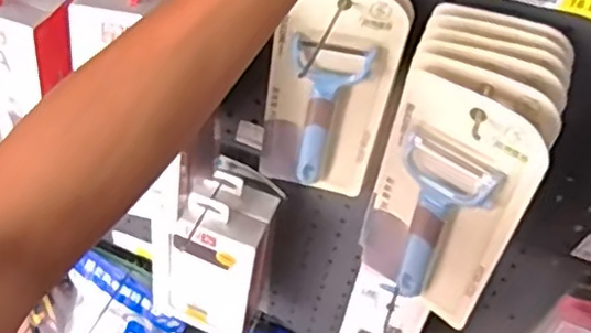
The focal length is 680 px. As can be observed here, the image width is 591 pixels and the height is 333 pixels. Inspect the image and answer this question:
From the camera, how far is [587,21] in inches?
18.87

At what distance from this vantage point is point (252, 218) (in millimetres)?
646

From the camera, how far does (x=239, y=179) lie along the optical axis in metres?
0.656

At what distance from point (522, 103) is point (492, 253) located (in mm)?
105

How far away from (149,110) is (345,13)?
0.735ft

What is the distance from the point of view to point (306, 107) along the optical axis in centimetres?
55.0

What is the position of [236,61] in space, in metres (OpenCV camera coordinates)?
(-0.029, -0.050, 0.321)

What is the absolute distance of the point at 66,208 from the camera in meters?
0.293

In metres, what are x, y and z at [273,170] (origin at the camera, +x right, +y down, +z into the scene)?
(-0.023, 0.003, 0.625)

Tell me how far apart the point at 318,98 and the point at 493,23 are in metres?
0.130

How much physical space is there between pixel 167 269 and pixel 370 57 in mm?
344

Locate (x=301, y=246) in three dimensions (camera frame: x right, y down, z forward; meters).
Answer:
(0.002, 0.086, 0.763)

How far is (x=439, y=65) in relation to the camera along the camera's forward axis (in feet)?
1.447

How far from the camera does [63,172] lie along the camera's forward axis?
0.944 ft

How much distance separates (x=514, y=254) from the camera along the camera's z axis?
2.163 feet

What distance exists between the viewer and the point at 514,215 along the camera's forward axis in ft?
1.471
